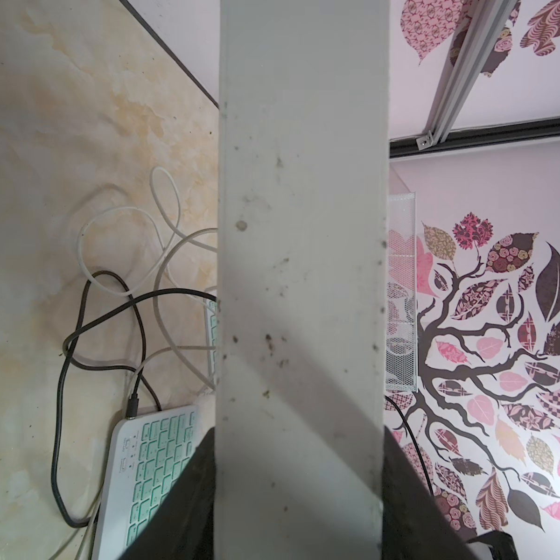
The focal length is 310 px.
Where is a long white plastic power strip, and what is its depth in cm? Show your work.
Pixel: (302, 243)
Edge pixels: (219, 279), (385, 280)
Apparent size = sqrt((385 - 219)^2 + (280 - 279)^2) = 166 px
True size ≈ 3.8 cm
Depth = focal length * true size / apparent size = 310 * 3.8 / 166 = 7.1 cm
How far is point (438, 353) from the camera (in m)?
0.748
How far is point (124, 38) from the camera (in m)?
0.339
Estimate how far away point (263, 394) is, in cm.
7.2
